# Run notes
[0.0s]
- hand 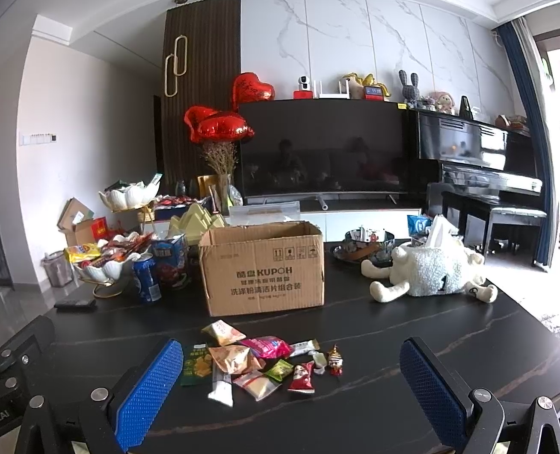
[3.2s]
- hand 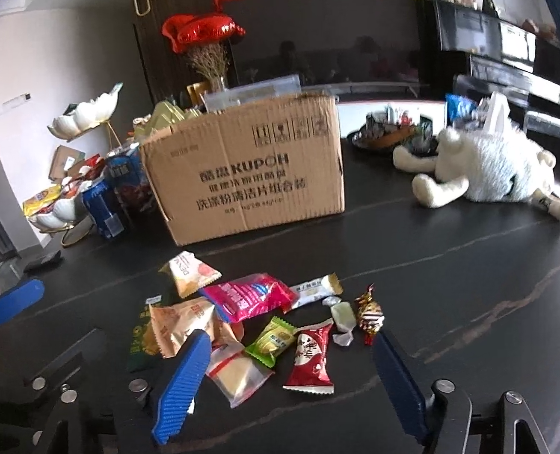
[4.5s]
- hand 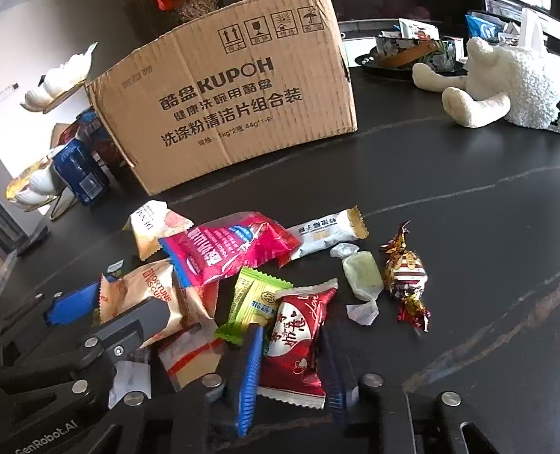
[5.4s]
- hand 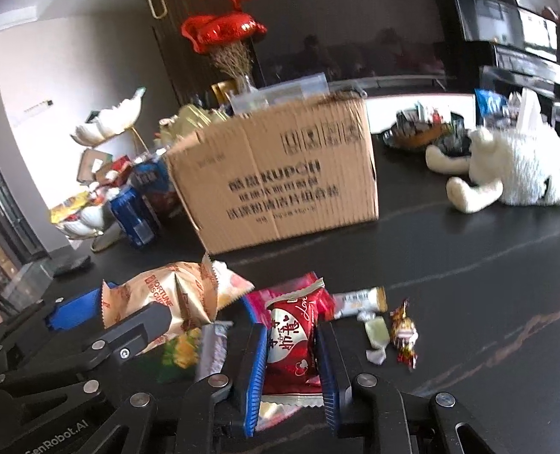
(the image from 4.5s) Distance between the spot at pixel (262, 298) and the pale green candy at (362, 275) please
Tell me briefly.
Best guess: 5.4 centimeters.

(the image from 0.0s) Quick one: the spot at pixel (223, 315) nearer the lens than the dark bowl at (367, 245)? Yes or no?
yes

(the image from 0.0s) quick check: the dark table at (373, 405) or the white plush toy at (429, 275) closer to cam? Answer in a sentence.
The dark table is closest.

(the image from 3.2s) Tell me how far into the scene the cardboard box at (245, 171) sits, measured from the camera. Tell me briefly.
Somewhere near 29.3 centimeters.

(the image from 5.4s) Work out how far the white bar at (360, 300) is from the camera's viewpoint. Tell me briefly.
Around 22.4 centimeters.

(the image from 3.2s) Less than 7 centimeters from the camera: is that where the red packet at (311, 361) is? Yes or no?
no

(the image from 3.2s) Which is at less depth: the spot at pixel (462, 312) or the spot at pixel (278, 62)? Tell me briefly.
Closer: the spot at pixel (462, 312)

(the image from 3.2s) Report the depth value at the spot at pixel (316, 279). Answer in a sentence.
I'd estimate 24.6 centimeters.

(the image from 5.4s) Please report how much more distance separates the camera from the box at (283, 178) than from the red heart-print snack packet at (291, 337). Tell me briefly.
By about 17.7 centimeters.

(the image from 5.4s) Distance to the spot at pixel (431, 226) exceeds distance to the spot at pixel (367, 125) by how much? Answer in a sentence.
Depth difference is 4.1 centimeters.

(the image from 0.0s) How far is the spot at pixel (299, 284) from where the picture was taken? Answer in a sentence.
The camera is 49.2 centimeters from the spot at pixel (299, 284).

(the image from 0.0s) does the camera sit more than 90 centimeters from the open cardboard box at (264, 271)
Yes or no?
no

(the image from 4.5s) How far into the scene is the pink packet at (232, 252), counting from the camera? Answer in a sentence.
The pink packet at (232, 252) sits about 14.7 centimeters away.

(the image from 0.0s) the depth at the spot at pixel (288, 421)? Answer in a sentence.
The depth is 25.7 centimeters.

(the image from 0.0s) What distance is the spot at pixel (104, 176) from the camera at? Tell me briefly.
255.4 centimeters or so.

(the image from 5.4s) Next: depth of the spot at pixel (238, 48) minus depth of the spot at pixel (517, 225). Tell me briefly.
108.5 centimeters farther.

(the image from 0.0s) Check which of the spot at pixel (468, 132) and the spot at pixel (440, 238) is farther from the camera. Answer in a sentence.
The spot at pixel (468, 132) is further.

